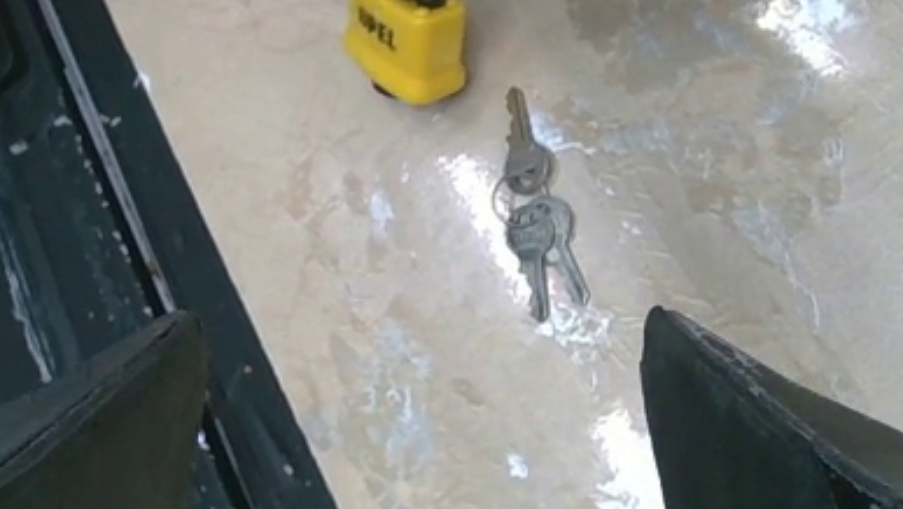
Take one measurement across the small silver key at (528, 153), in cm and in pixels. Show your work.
Physical size ≈ 3.1 cm
Edge pixels: (528, 110), (528, 194)
Size in the image = 194 − 110 = 84 px
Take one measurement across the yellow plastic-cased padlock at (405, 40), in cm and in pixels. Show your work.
Physical size ≈ 4.4 cm
Edge pixels: (350, 21), (460, 60)
Size in the image = √((460 − 350)² + (60 − 21)²) = 117 px
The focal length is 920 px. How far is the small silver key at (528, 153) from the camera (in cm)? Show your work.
Depth = focal length × physical size ÷ size in the image = 920 × 3.1 ÷ 84 = 34.0 cm
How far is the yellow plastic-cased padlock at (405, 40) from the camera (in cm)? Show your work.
Depth = focal length × physical size ÷ size in the image = 920 × 4.4 ÷ 117 = 34.6 cm
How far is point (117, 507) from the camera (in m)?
0.108
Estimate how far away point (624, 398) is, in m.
0.302
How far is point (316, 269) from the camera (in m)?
0.363
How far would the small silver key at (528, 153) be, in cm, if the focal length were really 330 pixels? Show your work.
Depth = focal length × physical size ÷ size in the image = 330 × 3.1 ÷ 84 = 12.2 cm
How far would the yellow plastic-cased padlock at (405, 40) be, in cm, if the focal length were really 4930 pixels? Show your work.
Depth = focal length × physical size ÷ size in the image = 4930 × 4.4 ÷ 117 = 185.4 cm
